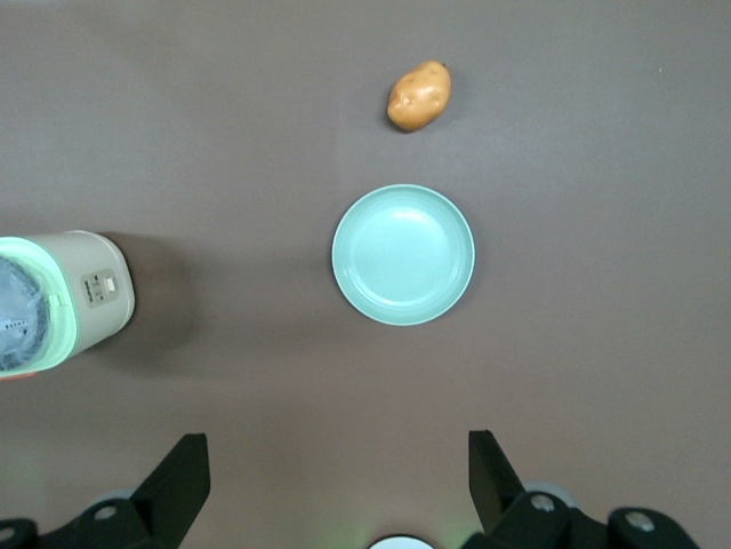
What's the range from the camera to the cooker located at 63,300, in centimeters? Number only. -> 50.6
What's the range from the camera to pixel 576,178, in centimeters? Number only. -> 60.5
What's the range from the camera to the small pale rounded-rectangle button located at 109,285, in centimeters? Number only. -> 59.1
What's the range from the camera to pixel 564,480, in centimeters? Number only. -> 68.4
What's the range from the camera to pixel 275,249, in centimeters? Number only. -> 64.4
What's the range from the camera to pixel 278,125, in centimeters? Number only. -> 61.4
